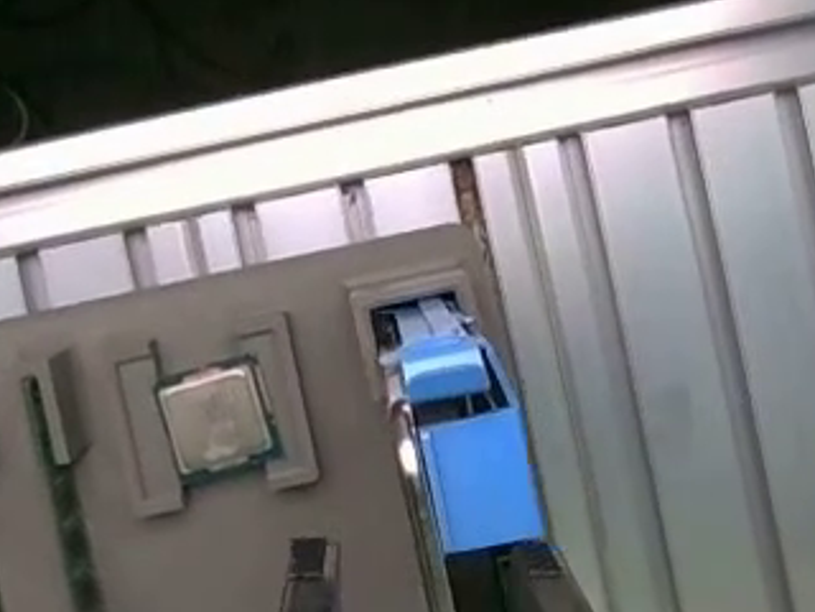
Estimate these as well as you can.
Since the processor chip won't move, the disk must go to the left in the image to meet it.
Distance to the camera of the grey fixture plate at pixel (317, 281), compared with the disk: farther.
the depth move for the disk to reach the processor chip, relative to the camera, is farther
